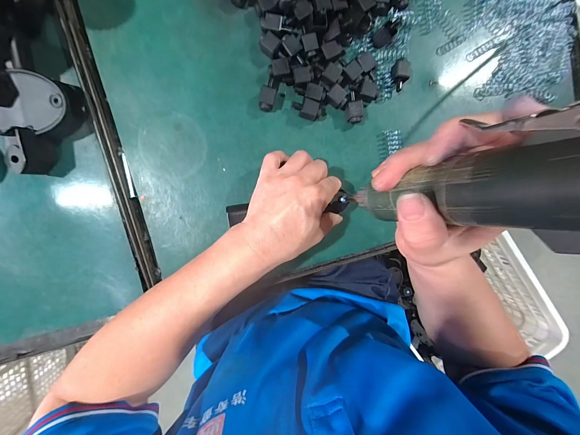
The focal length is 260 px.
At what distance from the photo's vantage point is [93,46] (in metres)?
0.312

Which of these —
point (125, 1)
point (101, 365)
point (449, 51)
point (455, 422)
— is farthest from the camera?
point (449, 51)

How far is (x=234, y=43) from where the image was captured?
327 millimetres

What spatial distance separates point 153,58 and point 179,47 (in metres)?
0.035

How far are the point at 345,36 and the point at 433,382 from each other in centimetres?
39.2

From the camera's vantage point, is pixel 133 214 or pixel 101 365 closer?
pixel 101 365

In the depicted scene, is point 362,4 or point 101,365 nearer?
point 101,365

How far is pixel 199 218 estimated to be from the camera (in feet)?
1.113

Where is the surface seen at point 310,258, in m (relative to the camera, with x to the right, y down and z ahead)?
(0.027, 0.054, 0.347)

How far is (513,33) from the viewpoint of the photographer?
0.348 meters

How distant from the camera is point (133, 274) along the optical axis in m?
0.327

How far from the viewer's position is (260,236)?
0.826 feet

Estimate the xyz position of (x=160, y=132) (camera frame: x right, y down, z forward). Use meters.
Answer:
(-0.162, -0.106, 0.327)

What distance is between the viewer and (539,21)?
348 mm

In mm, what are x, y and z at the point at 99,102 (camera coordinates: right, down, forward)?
(-228, -138, 314)

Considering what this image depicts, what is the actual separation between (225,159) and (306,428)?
28.8cm

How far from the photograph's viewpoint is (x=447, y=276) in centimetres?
22.7

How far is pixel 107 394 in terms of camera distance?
8.86 inches

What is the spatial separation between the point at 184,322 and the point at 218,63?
0.302 meters

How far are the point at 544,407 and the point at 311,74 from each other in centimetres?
40.3

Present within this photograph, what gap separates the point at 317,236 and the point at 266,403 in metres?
0.155

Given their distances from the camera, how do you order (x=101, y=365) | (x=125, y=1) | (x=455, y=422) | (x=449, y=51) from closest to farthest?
(x=455, y=422) → (x=101, y=365) → (x=125, y=1) → (x=449, y=51)
